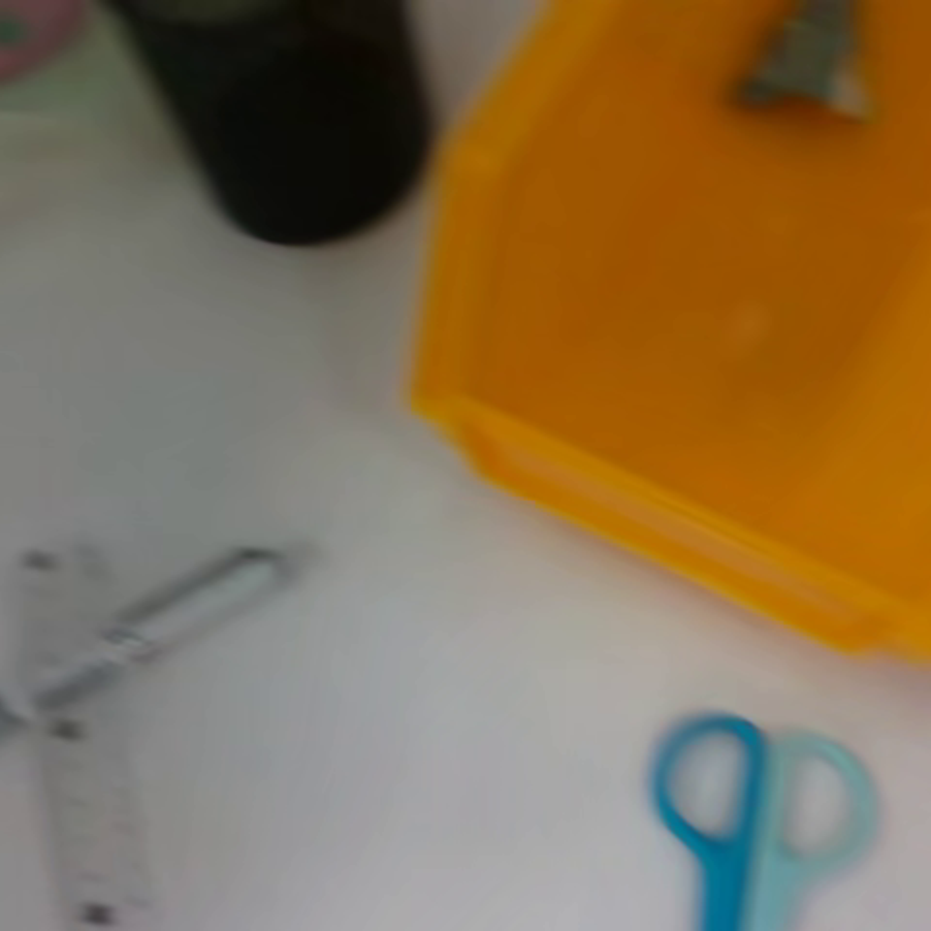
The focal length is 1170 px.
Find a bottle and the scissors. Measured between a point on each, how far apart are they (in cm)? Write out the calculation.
Bottle: at (297, 101), depth ≈ 32.2 cm
Scissors: at (757, 877), depth ≈ 29.1 cm
Gap across the image ≈ 23.2 cm
Depth gap = 32.2 - 29.1 = 3.1 cm
Straight-line distance = √(gap across the image² + depth gap²) = √(23.2² + 3.1²) = 23.4 cm
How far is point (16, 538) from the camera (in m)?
0.364
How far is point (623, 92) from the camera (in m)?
0.291
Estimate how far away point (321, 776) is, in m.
0.321
